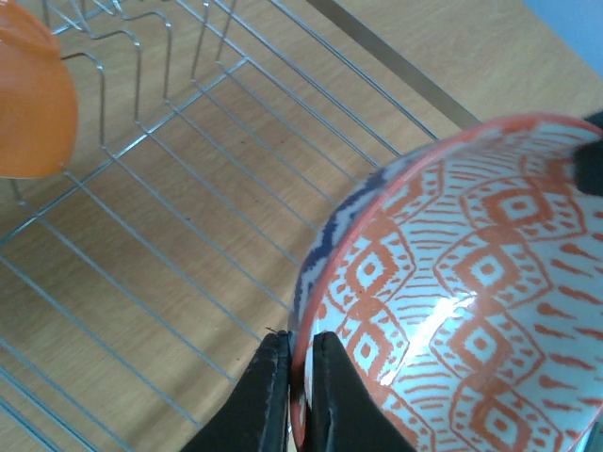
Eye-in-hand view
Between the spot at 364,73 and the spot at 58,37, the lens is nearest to the spot at 58,37.
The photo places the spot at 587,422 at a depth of 5 inches.
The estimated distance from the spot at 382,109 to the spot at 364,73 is 2 inches.
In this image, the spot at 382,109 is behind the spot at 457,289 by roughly 9 inches.
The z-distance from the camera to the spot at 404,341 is 6 inches.
